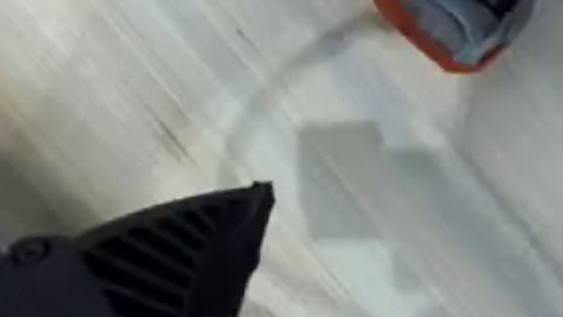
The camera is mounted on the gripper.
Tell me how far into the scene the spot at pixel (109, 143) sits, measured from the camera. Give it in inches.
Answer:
approximately 15.5in
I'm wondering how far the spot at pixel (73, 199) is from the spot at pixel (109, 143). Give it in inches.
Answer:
approximately 1.5in
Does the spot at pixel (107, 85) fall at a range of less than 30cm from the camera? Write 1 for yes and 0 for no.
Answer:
0
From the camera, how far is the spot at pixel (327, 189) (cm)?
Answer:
approximately 37.7cm
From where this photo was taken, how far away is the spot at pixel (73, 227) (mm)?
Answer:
approximately 411mm
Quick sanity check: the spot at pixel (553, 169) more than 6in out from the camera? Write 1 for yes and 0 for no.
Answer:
1
